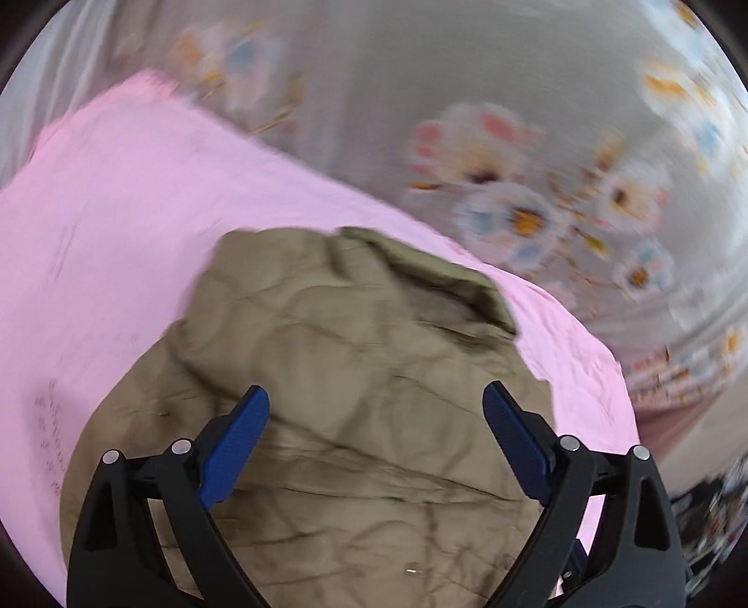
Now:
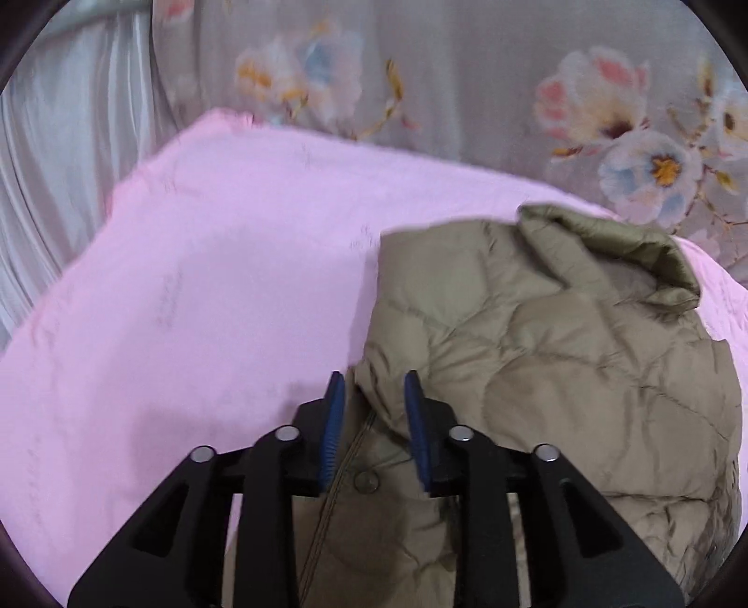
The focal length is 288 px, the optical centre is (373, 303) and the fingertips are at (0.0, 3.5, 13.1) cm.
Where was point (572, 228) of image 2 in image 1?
[385, 253]
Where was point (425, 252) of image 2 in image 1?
[251, 246]
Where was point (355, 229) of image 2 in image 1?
[210, 220]
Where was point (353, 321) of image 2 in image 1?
[183, 292]
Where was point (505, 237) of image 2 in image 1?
[321, 249]
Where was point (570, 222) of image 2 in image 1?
[383, 247]
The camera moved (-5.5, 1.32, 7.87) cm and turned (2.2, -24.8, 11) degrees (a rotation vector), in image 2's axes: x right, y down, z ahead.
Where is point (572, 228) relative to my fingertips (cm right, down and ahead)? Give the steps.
Same point in image 1: (385, 253)
Lens distortion: too large to triangulate
Estimated depth ≈ 23.2 cm
Right of the camera ≈ 20.0 cm
Down from the camera ≈ -7.5 cm
From the fingertips = (right, down, depth) - fingertips = (20.0, -7.5, 23.2) - (0.0, 3.5, 13.1) = (20.0, -11.0, 10.1) cm
Between the fingers? no
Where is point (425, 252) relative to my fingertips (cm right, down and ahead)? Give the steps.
Same point in image 1: (251, 246)
Lens distortion: too large to triangulate
Estimated depth ≈ 25.0 cm
Right of the camera = (x - centre x) × depth / focal length = (425 - 373) × 25.0 / 288 = 4.5 cm
Down from the camera = (y - centre y) × depth / focal length = (252 - 303) × 25.0 / 288 = -4.4 cm
From the fingertips = (right, down, depth) - fingertips = (4.5, -4.4, 25.0) - (0.0, 3.5, 13.1) = (4.5, -7.9, 11.9) cm
Between the fingers? no
